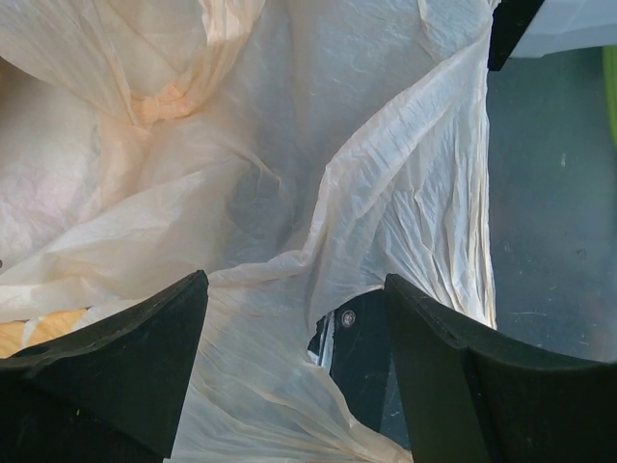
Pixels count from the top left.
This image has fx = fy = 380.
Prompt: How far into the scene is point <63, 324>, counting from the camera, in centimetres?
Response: Looks like 15.6 centimetres.

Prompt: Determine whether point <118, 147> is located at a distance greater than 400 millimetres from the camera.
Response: No

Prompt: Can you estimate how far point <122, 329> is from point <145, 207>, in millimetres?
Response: Just about 94 millimetres.

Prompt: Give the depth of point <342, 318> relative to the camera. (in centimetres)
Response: It's 27.5 centimetres away.

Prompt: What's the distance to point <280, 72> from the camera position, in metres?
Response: I'd estimate 0.182 metres.

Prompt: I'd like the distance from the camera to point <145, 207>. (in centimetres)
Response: Around 17.1 centimetres.

